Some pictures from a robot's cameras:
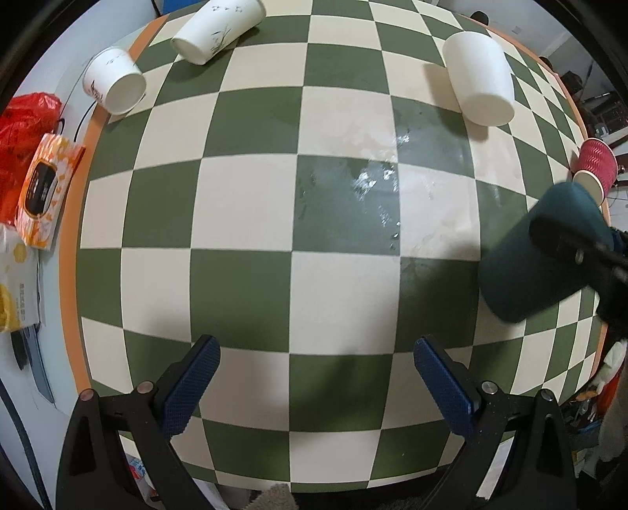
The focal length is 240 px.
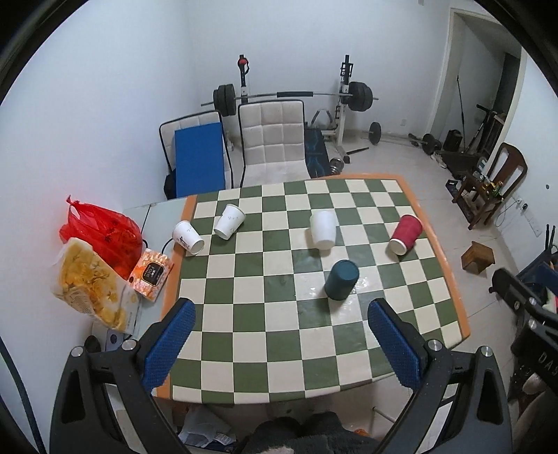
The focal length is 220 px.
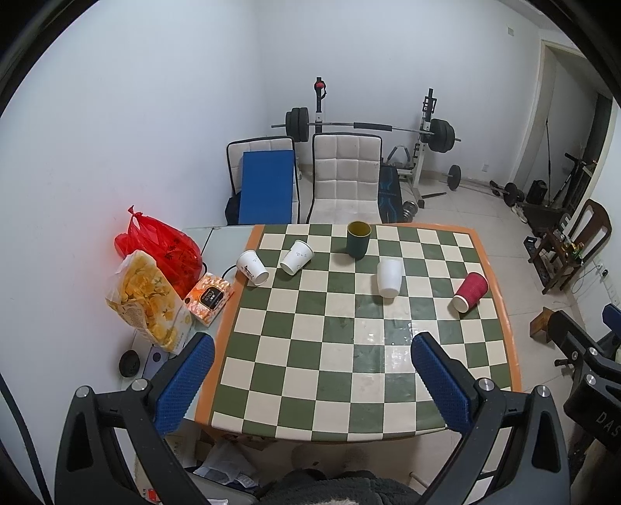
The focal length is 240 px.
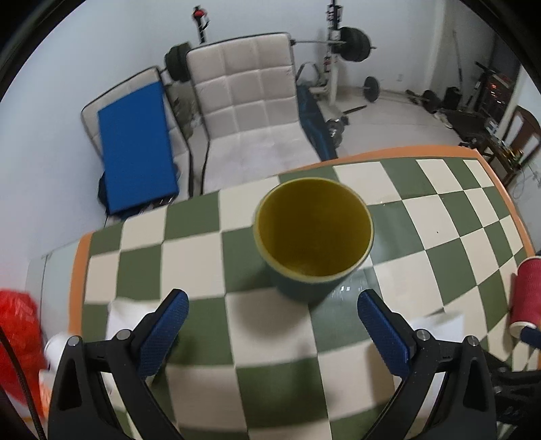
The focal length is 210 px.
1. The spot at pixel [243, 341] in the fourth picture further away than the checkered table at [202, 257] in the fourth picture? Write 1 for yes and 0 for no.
0
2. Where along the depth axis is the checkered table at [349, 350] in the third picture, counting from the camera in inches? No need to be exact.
22 inches
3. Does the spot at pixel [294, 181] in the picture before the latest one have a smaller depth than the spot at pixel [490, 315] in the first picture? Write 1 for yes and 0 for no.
0
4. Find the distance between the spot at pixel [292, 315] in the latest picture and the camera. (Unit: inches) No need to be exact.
7 inches
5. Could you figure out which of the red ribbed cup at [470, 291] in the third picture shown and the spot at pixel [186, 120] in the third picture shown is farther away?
The spot at pixel [186, 120] in the third picture shown
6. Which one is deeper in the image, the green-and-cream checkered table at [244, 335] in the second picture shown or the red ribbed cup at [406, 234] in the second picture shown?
The red ribbed cup
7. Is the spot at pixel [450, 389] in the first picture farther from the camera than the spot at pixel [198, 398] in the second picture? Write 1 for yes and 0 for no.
0
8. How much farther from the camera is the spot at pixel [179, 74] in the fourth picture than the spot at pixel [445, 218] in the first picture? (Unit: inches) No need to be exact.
32 inches
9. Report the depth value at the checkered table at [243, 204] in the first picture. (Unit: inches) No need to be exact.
7 inches
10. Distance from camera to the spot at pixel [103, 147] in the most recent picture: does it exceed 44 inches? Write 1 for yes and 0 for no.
0
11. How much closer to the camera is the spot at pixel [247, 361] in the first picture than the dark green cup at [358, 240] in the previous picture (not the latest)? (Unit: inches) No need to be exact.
20 inches
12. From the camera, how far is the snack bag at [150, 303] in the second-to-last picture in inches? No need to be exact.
17 inches
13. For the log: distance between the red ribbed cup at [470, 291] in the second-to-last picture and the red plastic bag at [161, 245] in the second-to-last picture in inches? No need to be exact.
35 inches
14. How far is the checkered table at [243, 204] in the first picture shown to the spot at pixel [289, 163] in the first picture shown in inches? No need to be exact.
2 inches
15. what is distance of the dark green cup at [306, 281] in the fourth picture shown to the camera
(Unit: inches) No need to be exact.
4 inches
